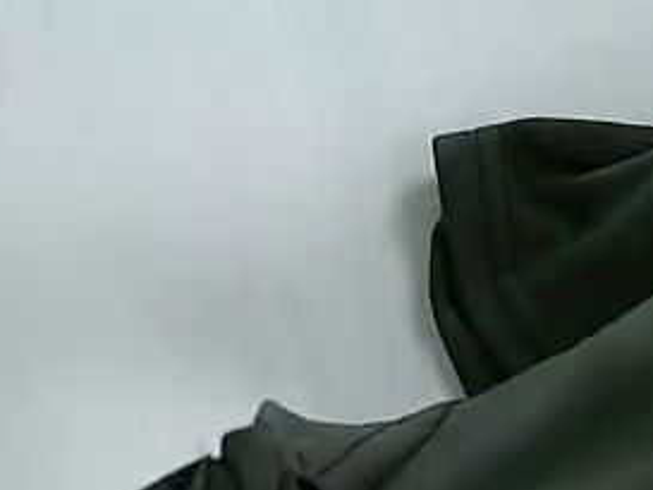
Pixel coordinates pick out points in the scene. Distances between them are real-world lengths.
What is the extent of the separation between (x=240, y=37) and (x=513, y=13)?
0.278ft

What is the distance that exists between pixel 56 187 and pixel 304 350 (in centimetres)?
10.1

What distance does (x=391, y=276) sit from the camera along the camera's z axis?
323mm

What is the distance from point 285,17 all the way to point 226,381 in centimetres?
11.5

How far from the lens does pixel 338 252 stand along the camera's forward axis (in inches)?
12.91

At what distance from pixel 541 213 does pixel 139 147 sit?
0.426ft

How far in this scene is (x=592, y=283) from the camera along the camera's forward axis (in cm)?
29.1

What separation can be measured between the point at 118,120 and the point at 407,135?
95mm

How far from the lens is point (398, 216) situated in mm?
326

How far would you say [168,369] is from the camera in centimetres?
33.4

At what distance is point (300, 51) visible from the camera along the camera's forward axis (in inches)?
13.49

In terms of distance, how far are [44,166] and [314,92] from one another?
9.3 centimetres

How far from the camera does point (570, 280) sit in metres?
0.30

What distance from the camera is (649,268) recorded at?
0.28 metres

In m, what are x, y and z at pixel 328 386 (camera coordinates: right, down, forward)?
(0.001, 0.042, 0.321)

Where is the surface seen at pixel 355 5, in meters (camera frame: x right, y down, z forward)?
(0.009, -0.073, 0.341)

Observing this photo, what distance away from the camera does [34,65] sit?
36.4 cm

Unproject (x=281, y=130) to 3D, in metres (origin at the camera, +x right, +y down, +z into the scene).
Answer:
(-0.014, -0.035, 0.339)
